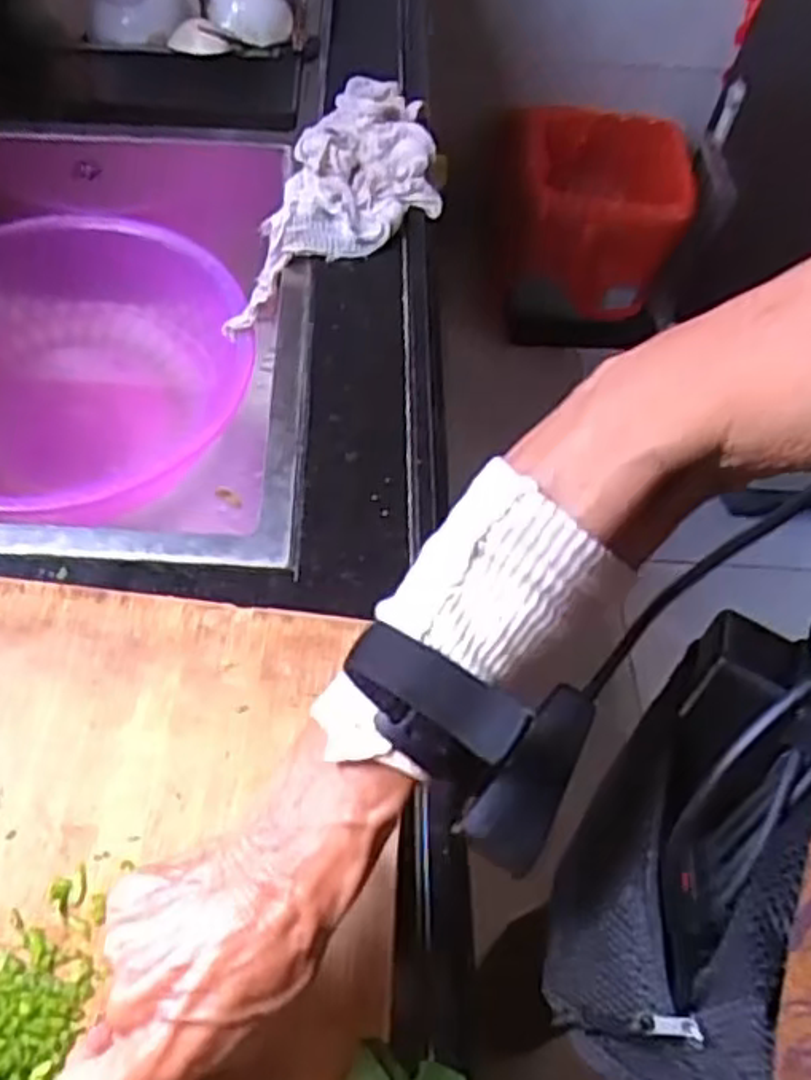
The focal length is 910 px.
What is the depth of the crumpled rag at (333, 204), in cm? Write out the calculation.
Opposite edges: (224, 324), (441, 195)
Physical size ≈ 23.1 cm
Size in the image = √((441 − 224)² + (324 − 195)²) = 252 px
Depth = focal length × physical size ÷ size in the image = 910 × 23.1 ÷ 252 = 83.4 cm
